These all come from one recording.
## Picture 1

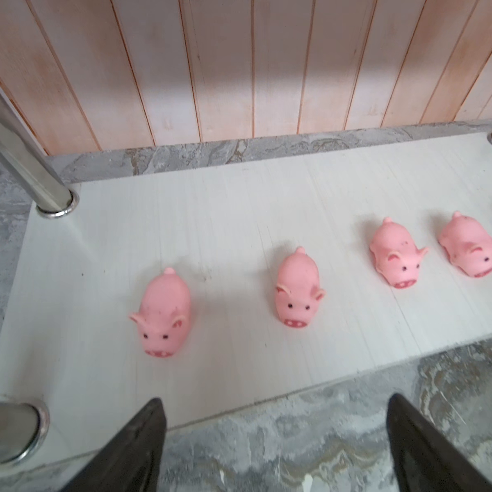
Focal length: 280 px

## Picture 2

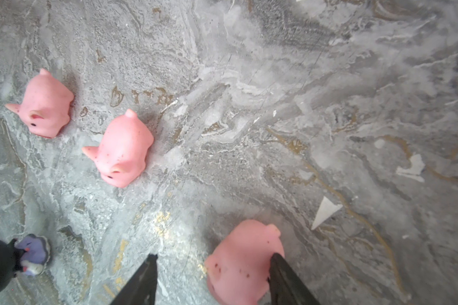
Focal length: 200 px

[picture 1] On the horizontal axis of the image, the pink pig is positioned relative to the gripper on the left.
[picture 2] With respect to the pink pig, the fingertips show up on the right side of the frame.
